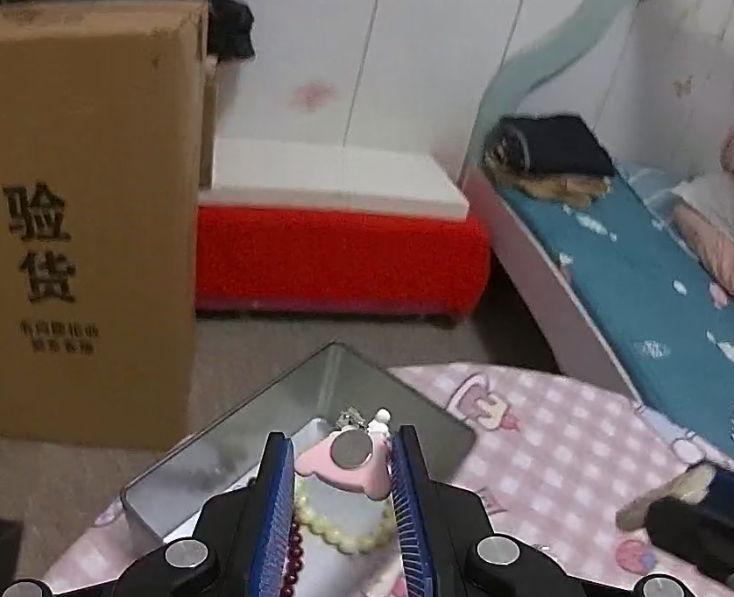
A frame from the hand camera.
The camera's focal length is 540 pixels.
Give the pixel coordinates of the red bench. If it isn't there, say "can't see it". x=339, y=256
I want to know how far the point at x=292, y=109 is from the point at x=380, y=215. 0.41 m
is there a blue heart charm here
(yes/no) no
